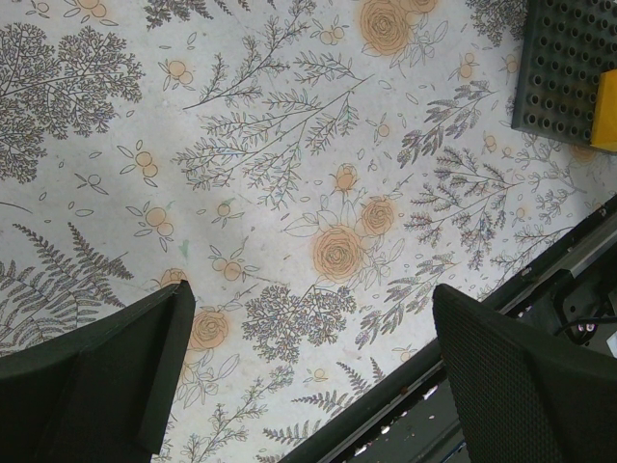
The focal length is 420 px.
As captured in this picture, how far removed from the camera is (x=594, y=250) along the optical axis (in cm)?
38.5

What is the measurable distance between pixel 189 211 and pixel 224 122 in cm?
6.3

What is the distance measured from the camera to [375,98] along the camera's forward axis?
30.7 cm

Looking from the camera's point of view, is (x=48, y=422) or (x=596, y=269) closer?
(x=48, y=422)

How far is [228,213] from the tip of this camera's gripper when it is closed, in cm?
14.6

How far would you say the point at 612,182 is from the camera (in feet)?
1.276

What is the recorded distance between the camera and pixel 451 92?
32.7 centimetres

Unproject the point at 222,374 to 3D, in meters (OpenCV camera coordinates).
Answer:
(-0.060, 0.099, 0.286)

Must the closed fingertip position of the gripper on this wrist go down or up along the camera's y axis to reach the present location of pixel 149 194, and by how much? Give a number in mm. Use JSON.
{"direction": "up", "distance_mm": 44}

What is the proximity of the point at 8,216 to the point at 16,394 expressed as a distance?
0.731 ft

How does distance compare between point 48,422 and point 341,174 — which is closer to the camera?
point 48,422

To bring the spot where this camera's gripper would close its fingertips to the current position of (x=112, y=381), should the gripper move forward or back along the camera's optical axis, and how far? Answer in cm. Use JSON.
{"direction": "back", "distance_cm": 5.7}

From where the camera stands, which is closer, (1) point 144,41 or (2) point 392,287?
(1) point 144,41

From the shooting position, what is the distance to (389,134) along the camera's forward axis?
0.313 meters

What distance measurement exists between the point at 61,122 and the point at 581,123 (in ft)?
1.326

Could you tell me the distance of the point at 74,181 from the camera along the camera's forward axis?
0.822 feet

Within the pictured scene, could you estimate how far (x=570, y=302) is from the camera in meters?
0.369

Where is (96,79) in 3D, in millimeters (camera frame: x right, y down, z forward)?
(-127, -91, 251)

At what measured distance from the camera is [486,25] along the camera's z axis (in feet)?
1.090

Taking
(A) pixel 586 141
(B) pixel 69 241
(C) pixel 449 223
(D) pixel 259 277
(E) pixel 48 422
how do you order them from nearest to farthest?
(E) pixel 48 422 < (B) pixel 69 241 < (D) pixel 259 277 < (C) pixel 449 223 < (A) pixel 586 141

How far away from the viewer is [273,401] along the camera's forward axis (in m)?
0.299

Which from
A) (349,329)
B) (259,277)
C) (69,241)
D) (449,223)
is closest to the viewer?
(69,241)

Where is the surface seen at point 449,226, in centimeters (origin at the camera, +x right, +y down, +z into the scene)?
(11.5, -0.4, 33.5)

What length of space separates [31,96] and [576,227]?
45.0 cm

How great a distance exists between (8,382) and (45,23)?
0.252 m

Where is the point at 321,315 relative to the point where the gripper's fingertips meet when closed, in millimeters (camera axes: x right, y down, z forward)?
(9, 42, 157)

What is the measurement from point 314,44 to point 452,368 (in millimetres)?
242
